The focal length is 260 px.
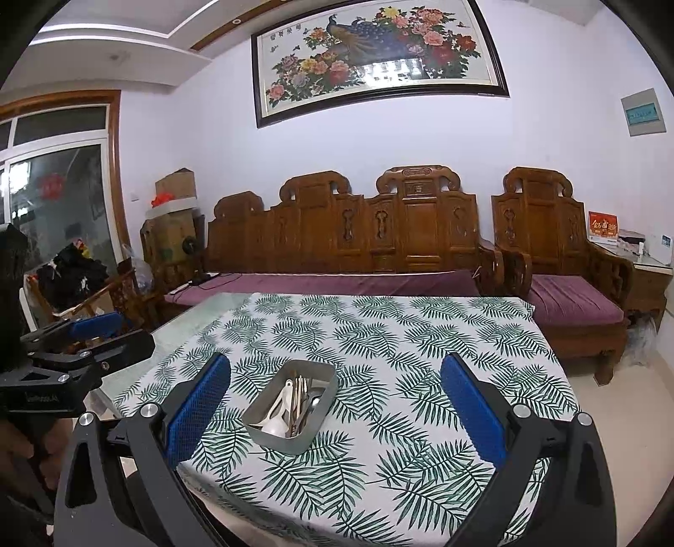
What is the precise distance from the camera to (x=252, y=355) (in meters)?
0.686

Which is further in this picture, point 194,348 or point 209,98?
point 209,98

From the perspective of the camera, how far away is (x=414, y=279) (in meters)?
1.395

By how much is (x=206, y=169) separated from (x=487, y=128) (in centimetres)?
227.0

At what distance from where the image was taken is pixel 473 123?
1.207 meters

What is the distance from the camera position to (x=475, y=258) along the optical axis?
1369mm

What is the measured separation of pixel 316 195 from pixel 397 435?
5.189 ft

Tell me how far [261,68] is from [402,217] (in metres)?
1.659

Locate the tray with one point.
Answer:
[274,435]

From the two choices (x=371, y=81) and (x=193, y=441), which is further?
(x=371, y=81)

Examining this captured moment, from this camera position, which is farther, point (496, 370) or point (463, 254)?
point (463, 254)

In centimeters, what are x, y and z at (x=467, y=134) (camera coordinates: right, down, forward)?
(81.2, -91.9, 125.0)

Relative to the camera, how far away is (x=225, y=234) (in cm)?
203.7

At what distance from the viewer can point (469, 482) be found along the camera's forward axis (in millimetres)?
264

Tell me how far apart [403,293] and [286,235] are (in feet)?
3.221

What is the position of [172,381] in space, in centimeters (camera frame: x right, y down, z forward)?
(-44.6, 26.9, 57.3)

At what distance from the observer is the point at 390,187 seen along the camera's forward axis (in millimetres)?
1523

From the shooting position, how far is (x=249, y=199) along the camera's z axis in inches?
75.12
